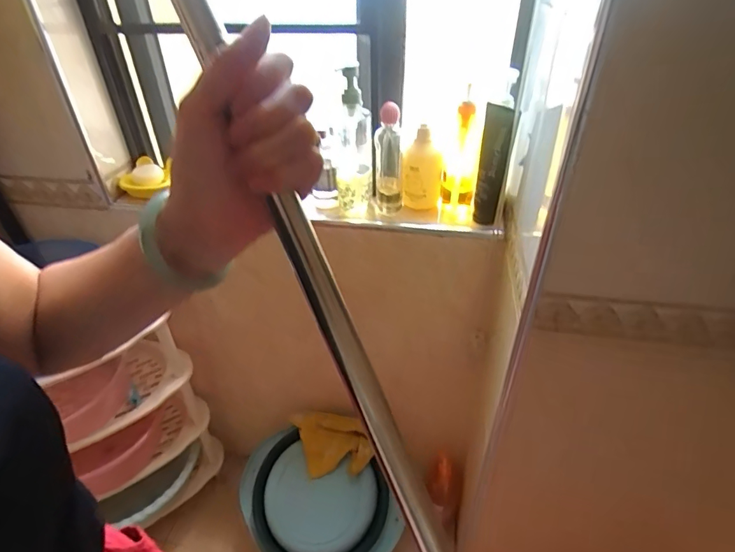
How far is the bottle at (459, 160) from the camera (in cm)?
81.9
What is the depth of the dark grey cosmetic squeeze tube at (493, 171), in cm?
77.1
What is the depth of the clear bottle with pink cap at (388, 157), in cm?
83.2
